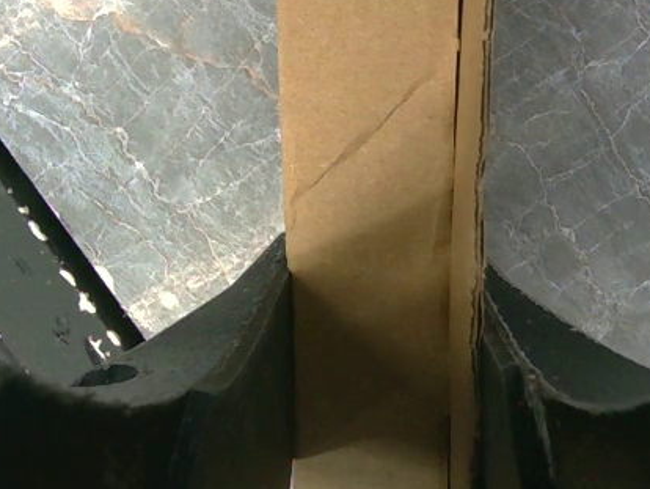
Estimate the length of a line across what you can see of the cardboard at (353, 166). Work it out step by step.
Physical span ≈ 2.8 cm
Edges: (284, 166), (452, 166)
Span in the image = 452 − 284 = 168 px
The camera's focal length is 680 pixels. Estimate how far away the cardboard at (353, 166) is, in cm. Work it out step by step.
Depth = focal length × physical span / span in the image = 680 × 2.8 / 168 = 11.3 cm
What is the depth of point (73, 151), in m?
0.247
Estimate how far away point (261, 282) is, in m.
0.110
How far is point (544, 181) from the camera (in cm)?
25.4
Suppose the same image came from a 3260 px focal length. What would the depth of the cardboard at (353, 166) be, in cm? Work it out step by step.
Depth = focal length × physical span / span in the image = 3260 × 2.8 / 168 = 54.3 cm
